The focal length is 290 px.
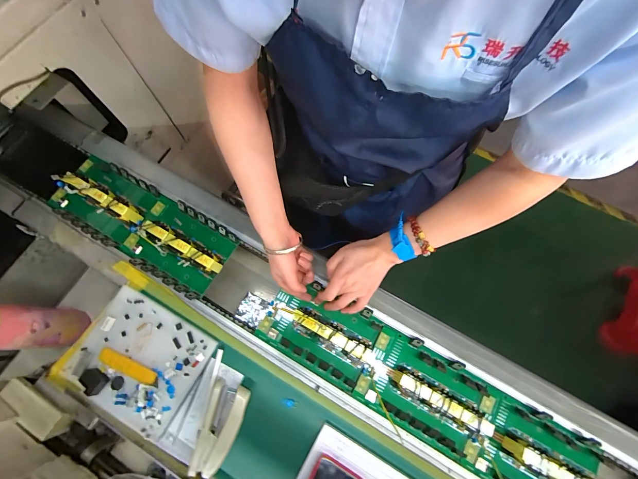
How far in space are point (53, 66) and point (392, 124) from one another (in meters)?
0.579

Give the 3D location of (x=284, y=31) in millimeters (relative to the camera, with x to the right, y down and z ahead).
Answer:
(-28, -168, 236)

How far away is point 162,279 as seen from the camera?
48.7cm

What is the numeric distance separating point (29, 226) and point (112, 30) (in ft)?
1.282

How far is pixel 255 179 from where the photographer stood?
1.282 ft

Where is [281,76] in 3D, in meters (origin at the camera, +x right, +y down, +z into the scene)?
(-0.037, -0.162, 0.290)

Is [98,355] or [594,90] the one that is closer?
[594,90]

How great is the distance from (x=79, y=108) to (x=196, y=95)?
0.844 feet

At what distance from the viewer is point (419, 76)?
22.3 centimetres

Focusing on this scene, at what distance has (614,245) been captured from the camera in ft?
4.434

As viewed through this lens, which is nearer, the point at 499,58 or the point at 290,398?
the point at 499,58

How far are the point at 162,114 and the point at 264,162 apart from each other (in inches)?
19.44

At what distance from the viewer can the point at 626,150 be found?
0.246 metres

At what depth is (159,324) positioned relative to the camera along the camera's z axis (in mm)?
468

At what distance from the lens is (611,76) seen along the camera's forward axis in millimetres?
190

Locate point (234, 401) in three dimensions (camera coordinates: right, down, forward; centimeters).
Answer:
(-12.2, 23.4, 42.2)

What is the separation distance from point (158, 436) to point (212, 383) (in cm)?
10.0

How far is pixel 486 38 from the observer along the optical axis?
0.644ft

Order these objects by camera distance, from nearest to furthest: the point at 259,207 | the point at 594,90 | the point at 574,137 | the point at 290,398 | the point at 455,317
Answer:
the point at 594,90 → the point at 574,137 → the point at 259,207 → the point at 290,398 → the point at 455,317

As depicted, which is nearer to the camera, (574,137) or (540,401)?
(574,137)

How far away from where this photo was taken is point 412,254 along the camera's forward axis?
0.406 meters

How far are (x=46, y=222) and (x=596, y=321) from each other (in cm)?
183.1

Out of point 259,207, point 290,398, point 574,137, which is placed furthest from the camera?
point 290,398
